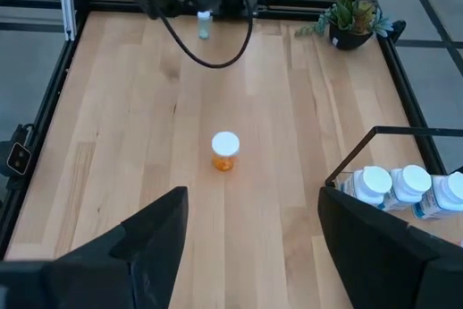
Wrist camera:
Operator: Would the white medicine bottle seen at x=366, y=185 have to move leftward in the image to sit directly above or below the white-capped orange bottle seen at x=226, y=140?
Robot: yes
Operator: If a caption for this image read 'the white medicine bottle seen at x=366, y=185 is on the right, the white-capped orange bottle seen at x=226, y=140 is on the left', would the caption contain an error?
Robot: no
